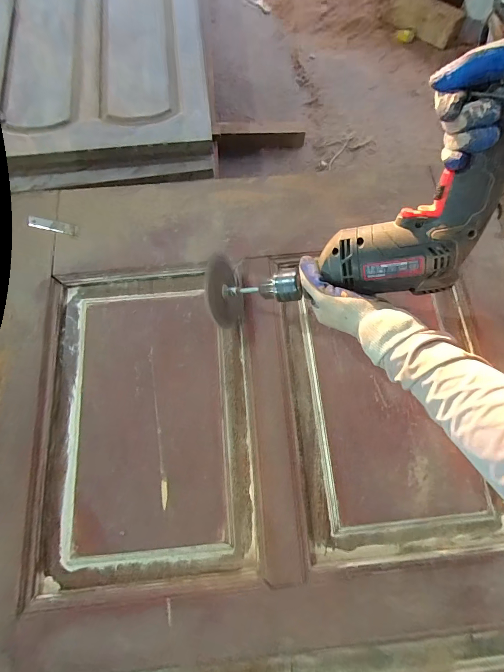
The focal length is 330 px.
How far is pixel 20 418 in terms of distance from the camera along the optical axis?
0.457m

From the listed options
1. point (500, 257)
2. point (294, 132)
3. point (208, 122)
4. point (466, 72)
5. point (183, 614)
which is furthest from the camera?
point (294, 132)

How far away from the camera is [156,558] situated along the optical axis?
435mm

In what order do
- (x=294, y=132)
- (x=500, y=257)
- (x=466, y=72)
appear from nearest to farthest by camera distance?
(x=466, y=72)
(x=500, y=257)
(x=294, y=132)

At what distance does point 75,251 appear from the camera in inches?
21.61

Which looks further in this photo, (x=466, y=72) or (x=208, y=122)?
(x=208, y=122)

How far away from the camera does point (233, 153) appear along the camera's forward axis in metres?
1.573

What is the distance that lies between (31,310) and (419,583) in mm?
664

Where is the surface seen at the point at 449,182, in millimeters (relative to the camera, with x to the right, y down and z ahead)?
(193, -150, 327)

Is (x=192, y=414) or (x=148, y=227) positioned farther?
(x=148, y=227)

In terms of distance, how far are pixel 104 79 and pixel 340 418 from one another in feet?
4.776

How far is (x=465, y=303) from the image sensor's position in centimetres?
53.0

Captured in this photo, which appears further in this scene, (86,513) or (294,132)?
(294,132)

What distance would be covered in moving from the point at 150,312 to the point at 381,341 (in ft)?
1.140

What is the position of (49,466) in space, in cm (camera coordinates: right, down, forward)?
(-28.1, 18.1, 46.5)

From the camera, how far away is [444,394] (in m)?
0.304

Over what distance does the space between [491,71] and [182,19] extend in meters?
1.585

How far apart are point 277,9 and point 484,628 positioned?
2.844 metres

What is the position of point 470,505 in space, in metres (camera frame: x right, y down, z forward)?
(0.289, 0.224, 0.442)

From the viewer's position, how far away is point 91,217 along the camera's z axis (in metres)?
0.565

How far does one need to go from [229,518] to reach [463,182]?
18.52 inches

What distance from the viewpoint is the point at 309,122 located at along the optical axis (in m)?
1.606

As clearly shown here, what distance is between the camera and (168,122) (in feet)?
3.801
